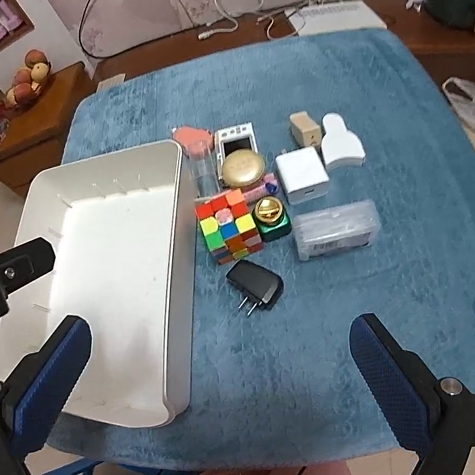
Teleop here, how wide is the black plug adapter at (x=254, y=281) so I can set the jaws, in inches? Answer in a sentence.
A gripper closing on the black plug adapter at (x=254, y=281) needs an opening of about 1.8in.
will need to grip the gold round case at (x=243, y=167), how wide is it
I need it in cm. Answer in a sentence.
Edge to edge, the gold round case at (x=243, y=167) spans 5.3cm.
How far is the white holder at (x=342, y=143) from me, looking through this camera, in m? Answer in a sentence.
The depth of the white holder at (x=342, y=143) is 0.389m.
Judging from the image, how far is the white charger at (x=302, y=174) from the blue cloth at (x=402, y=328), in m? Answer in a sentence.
The segment joining the white charger at (x=302, y=174) and the blue cloth at (x=402, y=328) has a length of 0.209m.
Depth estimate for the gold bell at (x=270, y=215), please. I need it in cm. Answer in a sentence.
From the lens, the gold bell at (x=270, y=215) is about 35.5cm away.
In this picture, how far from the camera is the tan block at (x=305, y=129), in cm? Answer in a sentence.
The depth of the tan block at (x=305, y=129) is 38.3cm.
